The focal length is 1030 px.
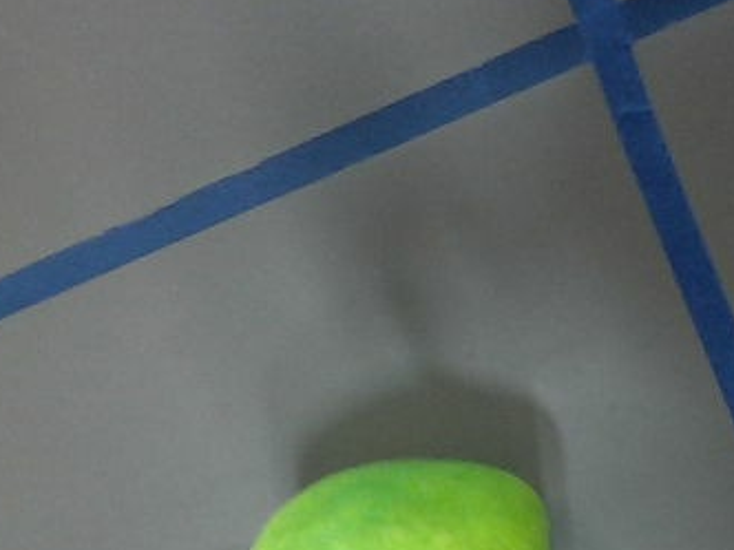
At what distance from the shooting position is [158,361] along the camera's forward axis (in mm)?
278

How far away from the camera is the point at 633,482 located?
25.6 cm

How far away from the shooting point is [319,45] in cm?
26.0

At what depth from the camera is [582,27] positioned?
247 mm

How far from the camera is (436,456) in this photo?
26.6 cm

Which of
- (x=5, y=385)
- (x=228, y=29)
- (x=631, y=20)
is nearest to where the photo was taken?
(x=631, y=20)

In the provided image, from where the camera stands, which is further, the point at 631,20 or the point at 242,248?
the point at 242,248

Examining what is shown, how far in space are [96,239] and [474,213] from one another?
0.322 feet

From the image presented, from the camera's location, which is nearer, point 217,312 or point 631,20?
point 631,20

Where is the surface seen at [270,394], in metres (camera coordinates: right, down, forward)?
(-0.025, 0.031, 0.273)

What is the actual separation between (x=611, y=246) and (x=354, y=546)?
0.098 m

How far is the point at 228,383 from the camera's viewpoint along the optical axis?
0.275 m

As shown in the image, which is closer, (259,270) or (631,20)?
(631,20)

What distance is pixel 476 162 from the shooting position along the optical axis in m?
0.256

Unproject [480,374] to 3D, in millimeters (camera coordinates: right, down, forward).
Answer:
(29, 25, 261)

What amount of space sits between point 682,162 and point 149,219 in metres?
0.135

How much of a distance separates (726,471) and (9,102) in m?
0.205

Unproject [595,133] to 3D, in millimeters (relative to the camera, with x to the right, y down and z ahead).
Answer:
(56, -35, 249)

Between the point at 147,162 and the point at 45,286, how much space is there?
0.141 feet

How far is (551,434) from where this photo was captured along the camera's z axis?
0.850 feet

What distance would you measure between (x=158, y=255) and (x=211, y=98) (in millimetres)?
42

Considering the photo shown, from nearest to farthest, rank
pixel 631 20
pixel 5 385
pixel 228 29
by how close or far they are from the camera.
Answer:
pixel 631 20, pixel 228 29, pixel 5 385

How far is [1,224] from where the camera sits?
28.2 centimetres
